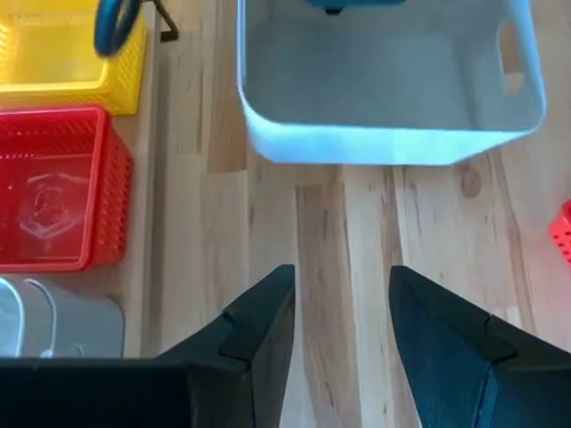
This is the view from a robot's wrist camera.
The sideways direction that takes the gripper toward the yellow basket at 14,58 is left.
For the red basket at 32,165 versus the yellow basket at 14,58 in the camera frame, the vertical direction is down.
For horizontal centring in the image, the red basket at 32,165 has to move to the right.
